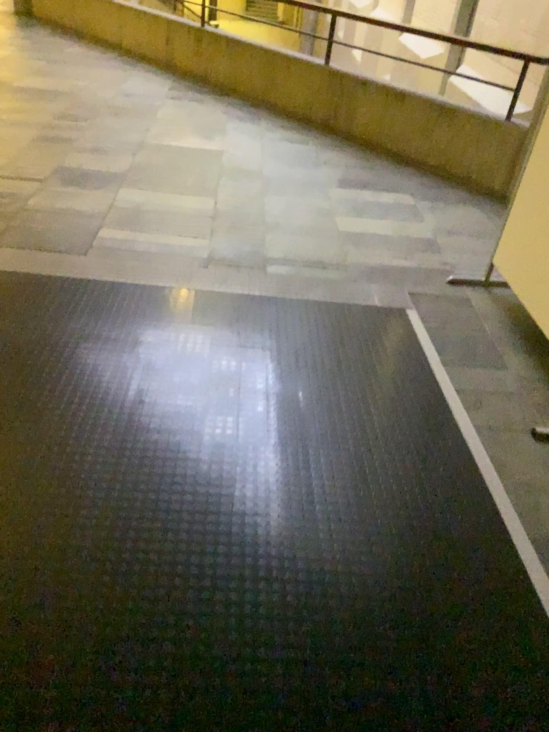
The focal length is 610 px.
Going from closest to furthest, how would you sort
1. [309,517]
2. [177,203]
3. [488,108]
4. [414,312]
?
[309,517], [414,312], [177,203], [488,108]

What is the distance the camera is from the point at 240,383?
7.46 feet

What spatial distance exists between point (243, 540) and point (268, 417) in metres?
0.56

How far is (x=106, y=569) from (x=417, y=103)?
4.45 metres

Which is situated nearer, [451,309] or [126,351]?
[126,351]

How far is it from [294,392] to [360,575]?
2.69ft

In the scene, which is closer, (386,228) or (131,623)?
(131,623)

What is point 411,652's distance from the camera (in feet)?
4.62

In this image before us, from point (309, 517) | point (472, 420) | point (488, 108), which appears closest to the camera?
point (309, 517)

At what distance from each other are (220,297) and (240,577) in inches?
62.3

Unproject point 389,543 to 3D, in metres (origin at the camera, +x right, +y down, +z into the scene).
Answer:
(0.32, 0.51, 1.70)

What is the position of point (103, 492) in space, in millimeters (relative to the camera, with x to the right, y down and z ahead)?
(-483, 379, 1734)

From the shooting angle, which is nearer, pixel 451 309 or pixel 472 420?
pixel 472 420

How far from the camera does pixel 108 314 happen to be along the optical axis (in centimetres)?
260

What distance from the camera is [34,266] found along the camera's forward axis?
2.92 m

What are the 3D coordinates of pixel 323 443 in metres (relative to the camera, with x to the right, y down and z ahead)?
(0.16, 0.28, 2.03)

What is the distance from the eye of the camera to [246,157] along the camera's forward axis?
15.4ft

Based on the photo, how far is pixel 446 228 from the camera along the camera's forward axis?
4.00m

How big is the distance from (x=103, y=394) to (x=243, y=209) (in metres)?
2.06

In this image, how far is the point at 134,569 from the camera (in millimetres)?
1521

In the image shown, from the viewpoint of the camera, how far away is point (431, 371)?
2.50m

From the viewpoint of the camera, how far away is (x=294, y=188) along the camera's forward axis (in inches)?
167

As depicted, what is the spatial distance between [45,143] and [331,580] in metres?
3.98
